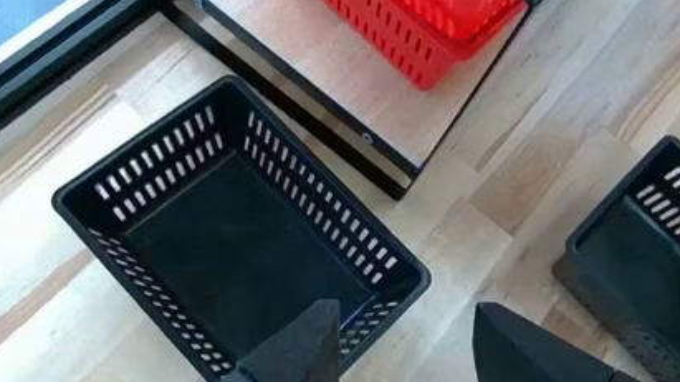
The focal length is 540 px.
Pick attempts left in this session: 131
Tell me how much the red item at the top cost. Can't tell from the photo
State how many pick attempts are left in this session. There are 131 pick attempts left in this session.
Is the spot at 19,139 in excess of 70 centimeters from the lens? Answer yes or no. no
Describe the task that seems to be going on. Possibly picking up or moving a basket
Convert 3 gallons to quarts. 12 quarts
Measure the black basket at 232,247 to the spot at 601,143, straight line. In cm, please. 27.1
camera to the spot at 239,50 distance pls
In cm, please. 37.3
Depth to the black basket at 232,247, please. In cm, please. 31.8
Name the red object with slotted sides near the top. A red plastic basket
